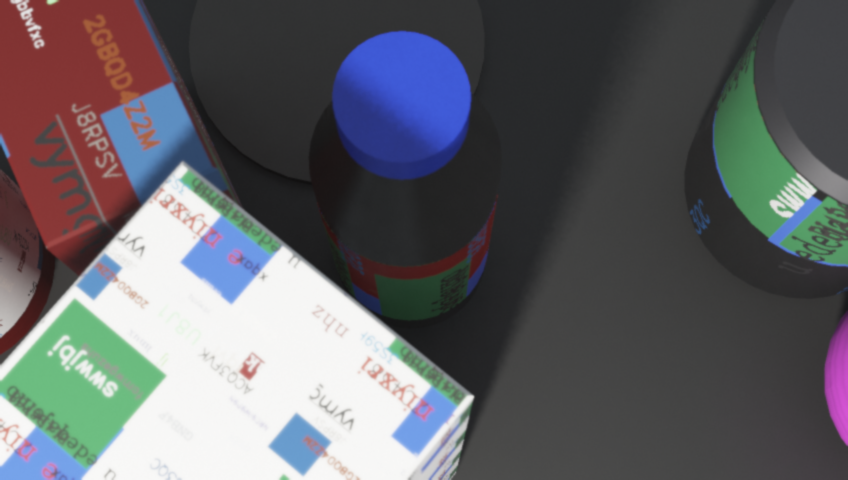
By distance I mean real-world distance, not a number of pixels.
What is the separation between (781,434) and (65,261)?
24.2cm

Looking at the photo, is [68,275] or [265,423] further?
[68,275]

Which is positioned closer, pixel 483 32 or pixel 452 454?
pixel 452 454

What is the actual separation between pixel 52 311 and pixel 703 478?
24.6 cm

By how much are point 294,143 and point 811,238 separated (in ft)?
0.56

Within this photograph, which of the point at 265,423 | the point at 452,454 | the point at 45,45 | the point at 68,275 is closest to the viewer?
the point at 265,423

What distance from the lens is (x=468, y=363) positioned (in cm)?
44.6

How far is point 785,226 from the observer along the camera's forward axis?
0.39 meters

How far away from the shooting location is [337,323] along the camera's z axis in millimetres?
256

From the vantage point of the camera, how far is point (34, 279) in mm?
434

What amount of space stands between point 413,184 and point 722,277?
6.51 inches

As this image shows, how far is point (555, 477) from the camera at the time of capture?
438 mm

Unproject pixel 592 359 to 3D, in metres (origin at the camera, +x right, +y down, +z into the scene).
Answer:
(0.053, 0.038, 0.446)

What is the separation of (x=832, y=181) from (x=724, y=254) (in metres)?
0.09

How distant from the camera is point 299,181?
0.46 metres

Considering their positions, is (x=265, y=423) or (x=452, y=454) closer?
(x=265, y=423)

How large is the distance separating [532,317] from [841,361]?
3.83 inches

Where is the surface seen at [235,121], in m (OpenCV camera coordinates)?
(-0.062, -0.039, 0.461)

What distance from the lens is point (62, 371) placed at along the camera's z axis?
0.833 feet

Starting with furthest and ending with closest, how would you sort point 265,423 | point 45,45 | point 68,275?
point 68,275
point 45,45
point 265,423

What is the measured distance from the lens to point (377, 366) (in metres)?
0.25

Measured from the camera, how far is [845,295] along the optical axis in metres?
0.45

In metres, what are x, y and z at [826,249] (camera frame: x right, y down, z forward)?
(0.110, 0.003, 0.386)
